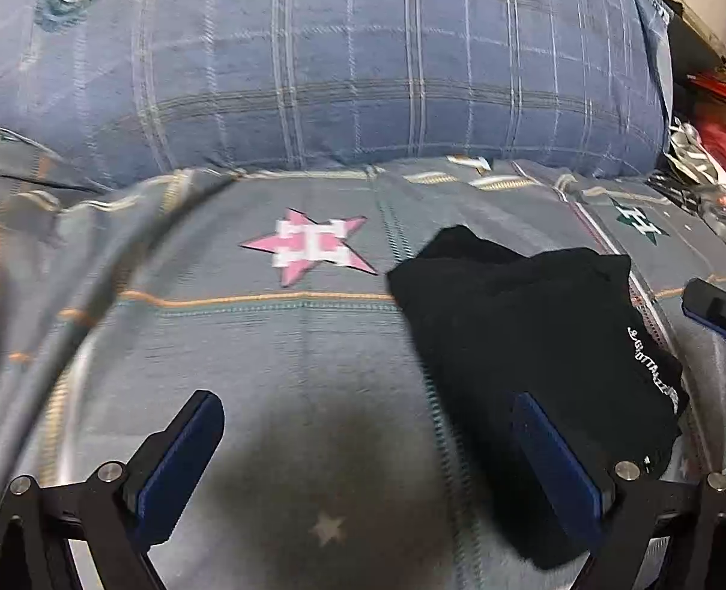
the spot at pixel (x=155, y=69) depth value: 29.3 centimetres
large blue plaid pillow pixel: (x=325, y=44)
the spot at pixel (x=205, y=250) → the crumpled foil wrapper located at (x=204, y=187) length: not in this picture
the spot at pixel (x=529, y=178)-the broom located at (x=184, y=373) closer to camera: broom not visible
